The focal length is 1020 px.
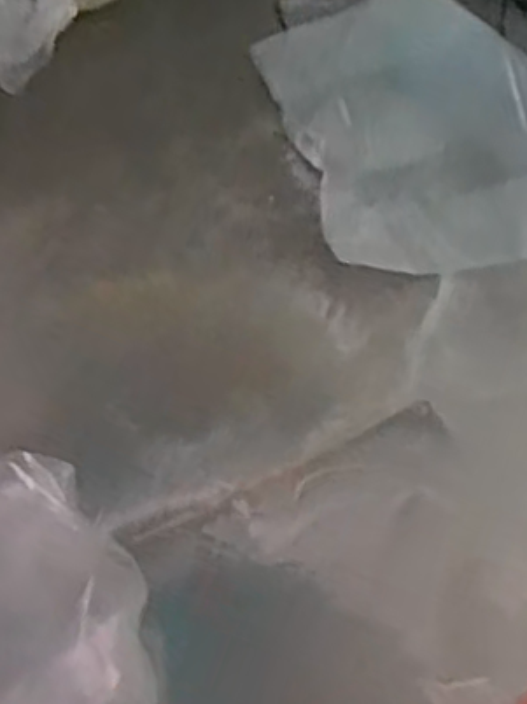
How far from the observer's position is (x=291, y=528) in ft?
1.815

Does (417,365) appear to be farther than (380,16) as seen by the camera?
No

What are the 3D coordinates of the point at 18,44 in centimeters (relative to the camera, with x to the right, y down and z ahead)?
(-15.6, -19.4, 68.8)

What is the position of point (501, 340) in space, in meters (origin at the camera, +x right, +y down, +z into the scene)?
(0.148, -0.007, 0.630)

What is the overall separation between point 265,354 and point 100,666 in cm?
23.9

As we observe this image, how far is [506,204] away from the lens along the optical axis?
676mm

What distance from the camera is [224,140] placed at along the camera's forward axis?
704 millimetres

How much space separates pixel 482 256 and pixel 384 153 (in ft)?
0.330

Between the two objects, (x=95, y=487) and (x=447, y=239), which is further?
(x=447, y=239)

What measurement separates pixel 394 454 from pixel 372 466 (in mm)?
15

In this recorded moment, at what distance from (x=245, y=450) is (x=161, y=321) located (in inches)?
3.93

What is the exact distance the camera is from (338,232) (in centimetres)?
64.6

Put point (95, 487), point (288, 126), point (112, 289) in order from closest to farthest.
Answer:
point (95, 487)
point (112, 289)
point (288, 126)

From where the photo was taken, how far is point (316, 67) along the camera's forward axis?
71.6 centimetres

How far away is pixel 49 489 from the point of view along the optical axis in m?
0.502

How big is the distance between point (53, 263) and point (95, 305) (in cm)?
4.1

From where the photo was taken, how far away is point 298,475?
572 mm

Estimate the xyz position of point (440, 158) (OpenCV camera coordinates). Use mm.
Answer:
(119, -128, 695)

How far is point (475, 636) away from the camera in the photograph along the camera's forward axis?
20.66 inches

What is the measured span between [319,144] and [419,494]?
0.852ft

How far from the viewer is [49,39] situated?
2.207ft

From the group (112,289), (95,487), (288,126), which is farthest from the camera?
(288,126)
